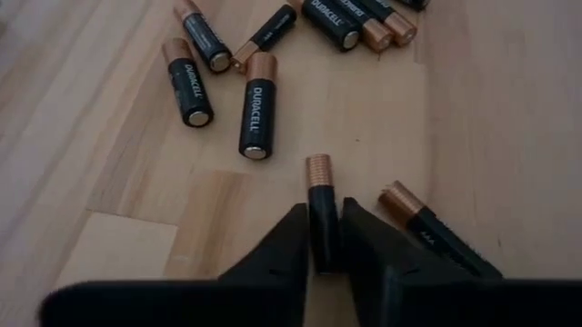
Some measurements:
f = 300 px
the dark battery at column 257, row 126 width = 1 cm
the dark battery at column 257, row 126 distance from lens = 11 cm
